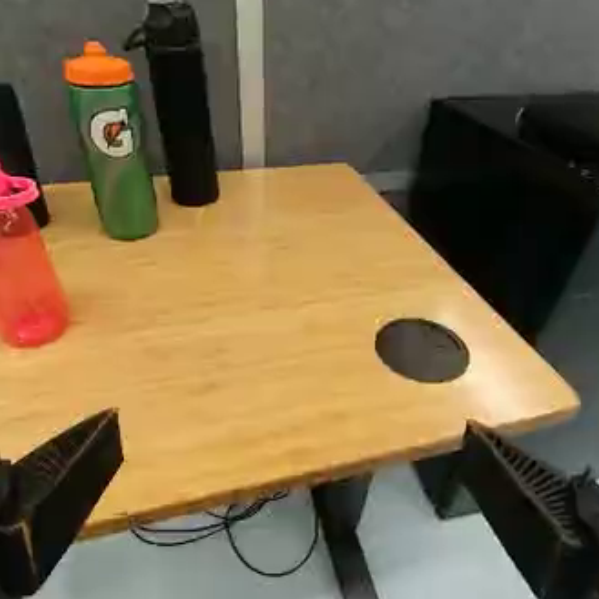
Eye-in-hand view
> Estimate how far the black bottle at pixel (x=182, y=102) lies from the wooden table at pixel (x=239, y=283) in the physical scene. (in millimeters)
260
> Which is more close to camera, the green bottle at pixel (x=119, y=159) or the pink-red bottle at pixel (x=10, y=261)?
pink-red bottle
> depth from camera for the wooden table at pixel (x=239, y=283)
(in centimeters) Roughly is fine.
52
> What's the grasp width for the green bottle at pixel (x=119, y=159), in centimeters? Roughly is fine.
6
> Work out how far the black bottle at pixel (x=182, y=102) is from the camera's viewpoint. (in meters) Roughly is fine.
0.57
